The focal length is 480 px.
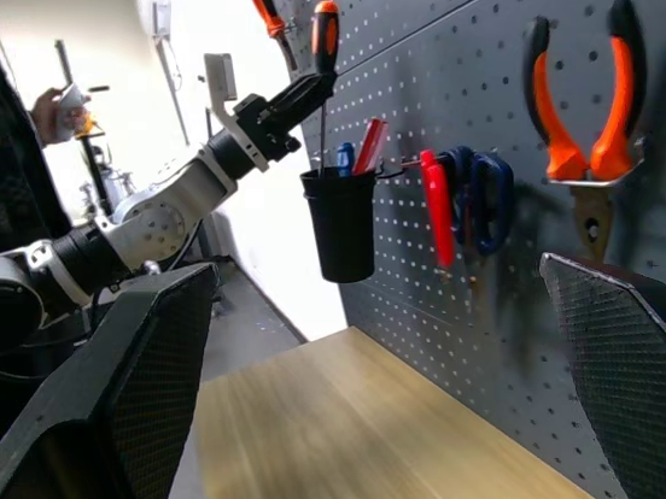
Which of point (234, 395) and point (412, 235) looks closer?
point (412, 235)

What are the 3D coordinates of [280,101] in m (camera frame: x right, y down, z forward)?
(-0.045, -0.127, 0.407)

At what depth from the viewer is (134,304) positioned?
7.5 centimetres

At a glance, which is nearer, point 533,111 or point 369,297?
point 533,111

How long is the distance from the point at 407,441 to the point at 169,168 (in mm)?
361

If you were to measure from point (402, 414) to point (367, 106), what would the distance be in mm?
351

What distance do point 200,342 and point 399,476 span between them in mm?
423

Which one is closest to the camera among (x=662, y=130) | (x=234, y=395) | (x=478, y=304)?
(x=662, y=130)

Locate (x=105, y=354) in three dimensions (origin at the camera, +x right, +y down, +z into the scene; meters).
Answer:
(-0.031, 0.014, 0.065)

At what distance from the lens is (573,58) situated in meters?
0.267

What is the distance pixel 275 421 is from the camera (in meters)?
0.606

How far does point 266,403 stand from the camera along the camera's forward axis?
2.153 ft

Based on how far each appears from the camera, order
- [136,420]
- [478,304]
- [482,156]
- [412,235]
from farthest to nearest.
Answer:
1. [412,235]
2. [478,304]
3. [482,156]
4. [136,420]

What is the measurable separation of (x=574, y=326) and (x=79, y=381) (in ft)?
0.281

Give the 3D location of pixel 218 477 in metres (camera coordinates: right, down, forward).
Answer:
(-0.126, 0.253, 0.526)

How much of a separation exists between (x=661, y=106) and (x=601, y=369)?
212 mm

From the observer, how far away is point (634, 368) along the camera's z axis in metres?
0.073

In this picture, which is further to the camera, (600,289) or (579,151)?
(579,151)

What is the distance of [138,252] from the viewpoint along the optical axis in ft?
1.304

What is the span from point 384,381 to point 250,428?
18.2 cm

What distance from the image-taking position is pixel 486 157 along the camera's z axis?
347mm

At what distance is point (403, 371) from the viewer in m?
0.637

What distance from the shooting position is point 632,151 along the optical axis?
249 millimetres
